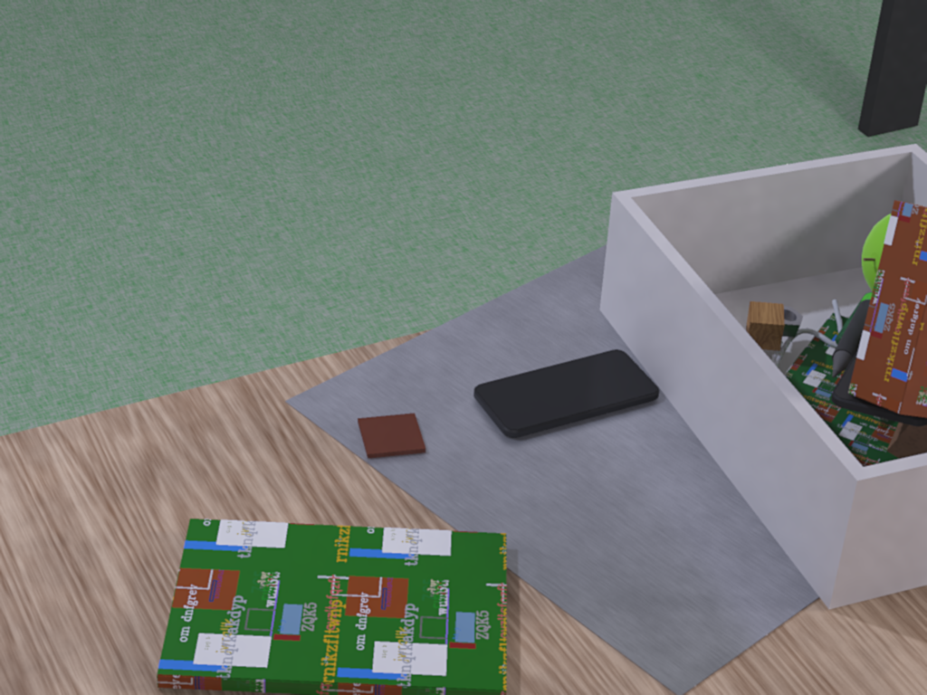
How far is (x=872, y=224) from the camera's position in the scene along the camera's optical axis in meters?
1.677

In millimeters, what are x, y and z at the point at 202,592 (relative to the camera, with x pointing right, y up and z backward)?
(-183, -172, -1298)

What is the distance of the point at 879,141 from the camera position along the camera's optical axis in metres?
3.670

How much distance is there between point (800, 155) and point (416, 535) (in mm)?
2413

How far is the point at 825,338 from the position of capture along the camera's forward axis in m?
1.579

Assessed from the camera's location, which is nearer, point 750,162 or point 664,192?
point 664,192

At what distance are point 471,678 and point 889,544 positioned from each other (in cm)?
31.7

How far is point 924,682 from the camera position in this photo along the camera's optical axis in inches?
50.25

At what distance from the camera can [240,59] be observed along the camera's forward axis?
150.92 inches

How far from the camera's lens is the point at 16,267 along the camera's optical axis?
124.46 inches

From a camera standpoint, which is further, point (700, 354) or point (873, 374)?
point (700, 354)

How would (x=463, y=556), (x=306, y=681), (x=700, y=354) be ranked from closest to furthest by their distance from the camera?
(x=306, y=681), (x=463, y=556), (x=700, y=354)

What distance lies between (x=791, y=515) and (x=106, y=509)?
51.0 cm

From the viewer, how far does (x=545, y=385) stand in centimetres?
152.1

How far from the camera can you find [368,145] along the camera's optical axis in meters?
3.563

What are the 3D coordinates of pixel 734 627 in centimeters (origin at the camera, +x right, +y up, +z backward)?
(19.2, -19.9, -131.0)

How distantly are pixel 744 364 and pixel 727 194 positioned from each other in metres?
0.252

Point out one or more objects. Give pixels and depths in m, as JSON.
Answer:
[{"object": "cube", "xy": [766, 324], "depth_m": 1.537}, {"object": "tile", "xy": [391, 435], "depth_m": 1.464}]
